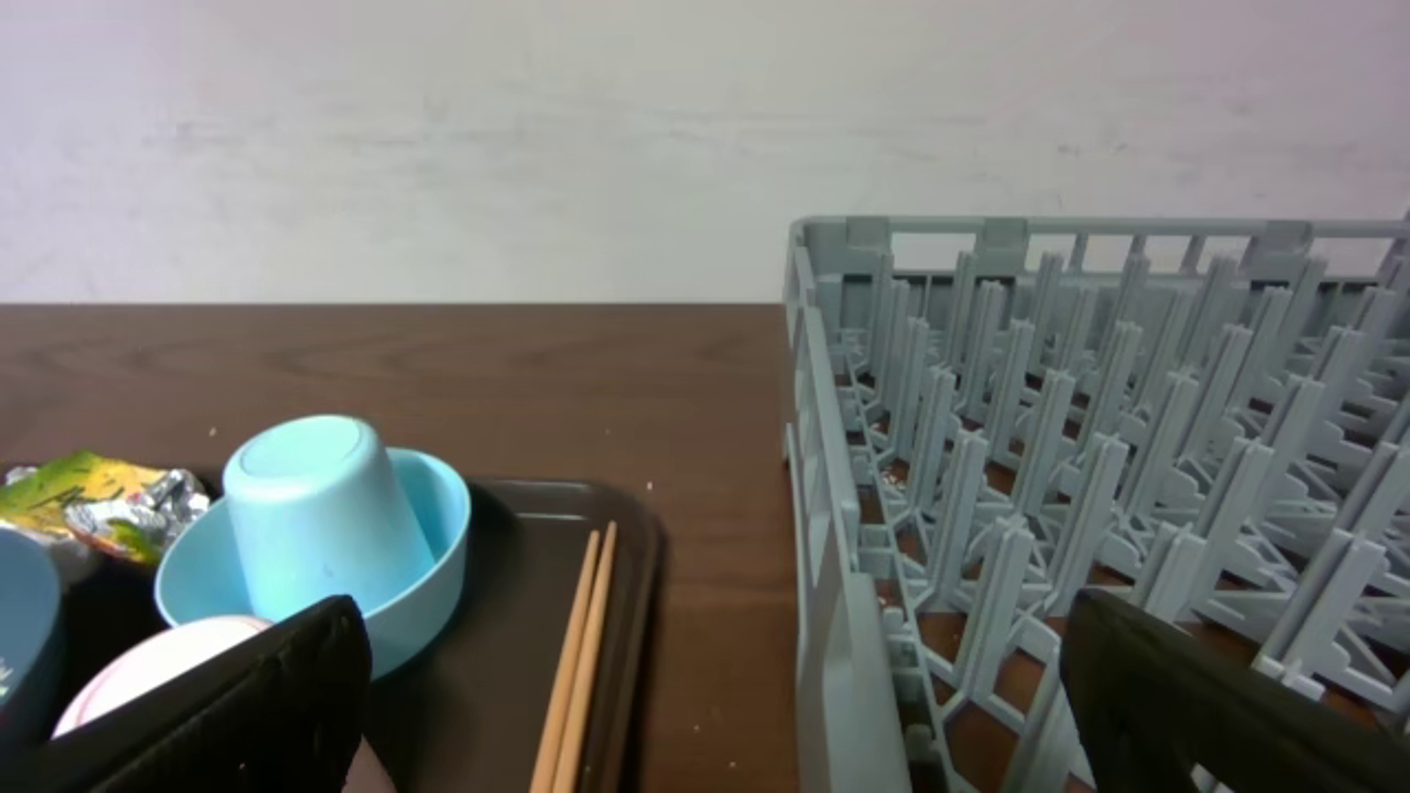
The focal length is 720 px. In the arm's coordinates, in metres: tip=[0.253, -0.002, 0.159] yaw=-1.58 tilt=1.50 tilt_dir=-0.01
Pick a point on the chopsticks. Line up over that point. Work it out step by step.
Chopsticks: pixel (578, 648)
Spot straight below the gripper: below the picture
Offset right in the picture ≈ -0.055 m
Offset up in the picture ≈ 0.140 m
Picture right, in the arm's axes = (cos(yaw), sin(yaw)) = (cos(-1.58), sin(-1.58)) = (-0.009, -1.000)
Picture up, in the arm's axes = (-sin(yaw), cos(yaw)) = (1.000, -0.009)
Move = offset right × picture right + offset up × picture up = -0.055 × (-0.009, -1.000) + 0.140 × (1.000, -0.009) = (0.140, 0.054) m
Goal = tip + move = (0.253, -0.002) + (0.140, 0.054) = (0.393, 0.052) m
Length of the move = √(0.140² + 0.054²) = 0.150 m
Lined up to begin with (within 0.02 m)? 0.150 ≥ 0.02, so no
